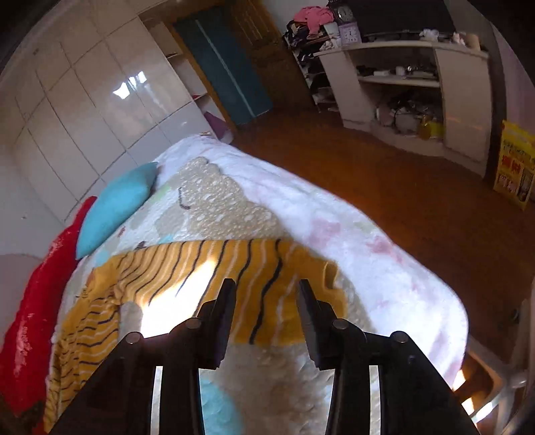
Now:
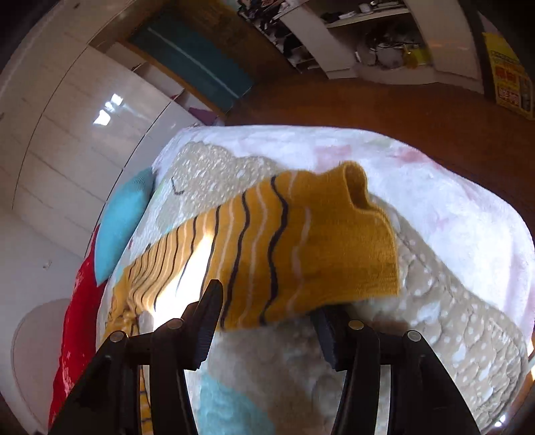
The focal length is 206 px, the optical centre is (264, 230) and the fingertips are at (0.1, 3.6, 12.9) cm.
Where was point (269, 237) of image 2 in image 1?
[264, 283]
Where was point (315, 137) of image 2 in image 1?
[316, 206]
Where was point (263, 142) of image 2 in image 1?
[274, 195]
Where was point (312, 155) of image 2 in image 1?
[309, 224]
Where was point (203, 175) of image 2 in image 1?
[212, 201]
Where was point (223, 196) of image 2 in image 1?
[229, 231]
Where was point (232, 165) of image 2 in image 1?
[242, 205]
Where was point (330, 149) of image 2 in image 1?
[324, 224]
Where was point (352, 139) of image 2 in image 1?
[344, 216]
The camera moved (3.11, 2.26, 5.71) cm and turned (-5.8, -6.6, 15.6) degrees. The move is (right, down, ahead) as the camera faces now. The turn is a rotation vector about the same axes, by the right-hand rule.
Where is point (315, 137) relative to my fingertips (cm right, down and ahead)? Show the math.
In image 1: (316, 206)
Lens distortion: too large to triangulate
Estimated depth ~ 20.4 cm
Right of the camera ~ 5.6 cm
Down from the camera ~ -10.3 cm
Offset = (right, down, depth) - fingertips = (5.6, -10.3, 20.4) - (0.1, 3.6, 12.9) = (5.5, -13.9, 7.5) cm
Between the fingers? no
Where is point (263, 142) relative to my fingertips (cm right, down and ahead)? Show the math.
In image 1: (274, 195)
Lens distortion: too large to triangulate
Estimated depth ~ 24.6 cm
Right of the camera ~ 0.0 cm
Down from the camera ~ -11.3 cm
Offset = (right, down, depth) - fingertips = (0.0, -11.3, 24.6) - (0.1, 3.6, 12.9) = (-0.1, -14.9, 11.7) cm
Between the fingers? no
